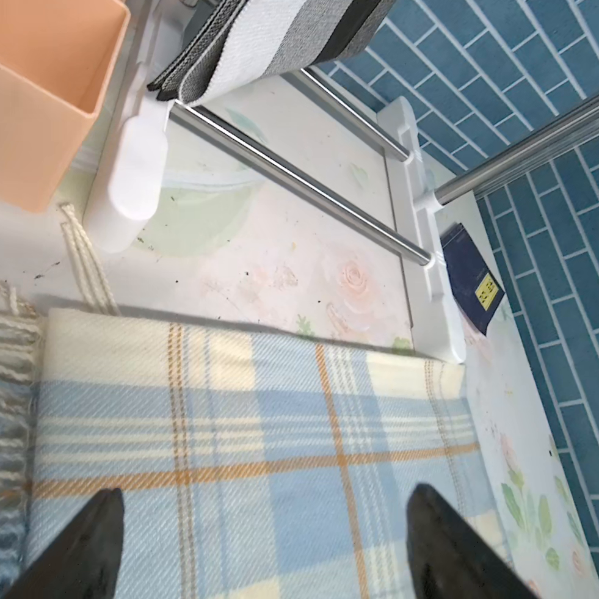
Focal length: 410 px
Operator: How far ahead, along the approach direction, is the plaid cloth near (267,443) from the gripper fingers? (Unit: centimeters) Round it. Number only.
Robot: 13
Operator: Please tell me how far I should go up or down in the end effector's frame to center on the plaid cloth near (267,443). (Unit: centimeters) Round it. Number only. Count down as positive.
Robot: 13
